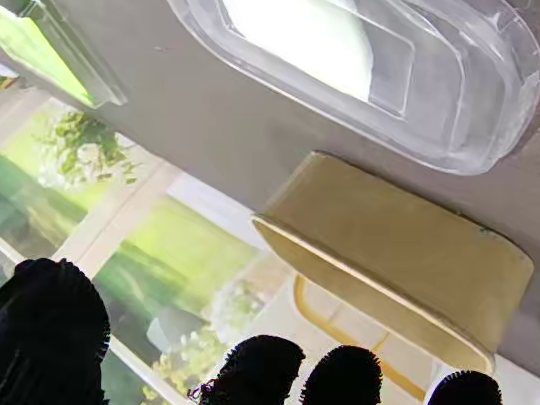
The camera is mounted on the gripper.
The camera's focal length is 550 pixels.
real length of the beige container at (420, 267)?
a. 7.4 centimetres b. 14.1 centimetres c. 27.0 centimetres d. 3.9 centimetres
b

Report the depth value at the beige container at (420, 267).
a. 50.2 centimetres b. 28.2 centimetres
b

